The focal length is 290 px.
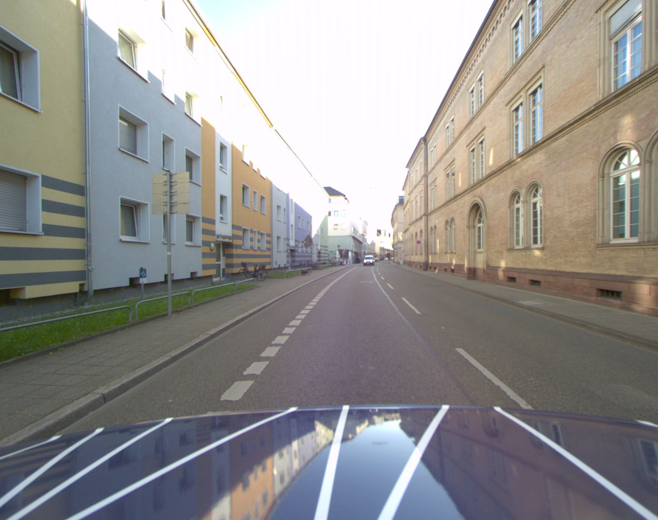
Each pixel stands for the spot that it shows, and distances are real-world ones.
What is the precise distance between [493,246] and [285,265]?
1822 cm

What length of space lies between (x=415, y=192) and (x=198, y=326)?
33849mm

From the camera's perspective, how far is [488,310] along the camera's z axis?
29.7 feet

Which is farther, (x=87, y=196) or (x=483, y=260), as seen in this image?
(x=483, y=260)

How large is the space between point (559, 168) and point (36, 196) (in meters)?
15.2

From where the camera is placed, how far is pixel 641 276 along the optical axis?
6943mm

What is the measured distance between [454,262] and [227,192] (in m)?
16.5

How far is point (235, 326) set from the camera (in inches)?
283

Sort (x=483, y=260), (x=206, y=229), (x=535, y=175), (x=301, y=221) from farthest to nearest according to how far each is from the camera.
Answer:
1. (x=301, y=221)
2. (x=483, y=260)
3. (x=206, y=229)
4. (x=535, y=175)

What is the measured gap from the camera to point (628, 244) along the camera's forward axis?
7.50 m

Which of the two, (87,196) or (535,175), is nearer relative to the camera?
(87,196)

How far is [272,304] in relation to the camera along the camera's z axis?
33.4 feet

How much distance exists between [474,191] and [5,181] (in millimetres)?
19584

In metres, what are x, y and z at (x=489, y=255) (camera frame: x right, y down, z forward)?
(8.92, -0.27, 15.73)

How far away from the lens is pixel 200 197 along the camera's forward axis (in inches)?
543

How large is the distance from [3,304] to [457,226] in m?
22.0

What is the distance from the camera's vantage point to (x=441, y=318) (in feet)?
25.5

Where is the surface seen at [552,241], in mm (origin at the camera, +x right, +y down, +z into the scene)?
(8305, -672, 10402)

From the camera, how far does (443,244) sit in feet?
81.3

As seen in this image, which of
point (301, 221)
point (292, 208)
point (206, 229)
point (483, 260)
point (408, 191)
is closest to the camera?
point (206, 229)

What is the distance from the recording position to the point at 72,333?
18.7 feet

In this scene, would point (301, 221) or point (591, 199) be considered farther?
point (301, 221)

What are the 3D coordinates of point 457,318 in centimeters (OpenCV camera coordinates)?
(349, 158, 776)
